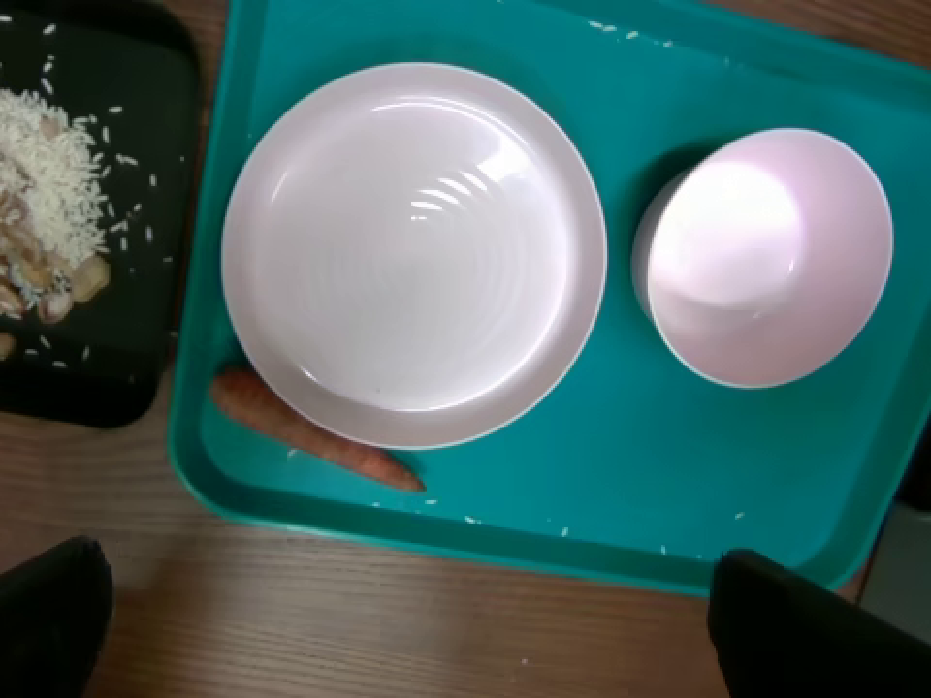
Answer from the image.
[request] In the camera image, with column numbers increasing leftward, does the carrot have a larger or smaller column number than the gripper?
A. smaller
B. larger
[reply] B
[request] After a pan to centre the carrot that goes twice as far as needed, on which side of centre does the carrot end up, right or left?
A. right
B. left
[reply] A
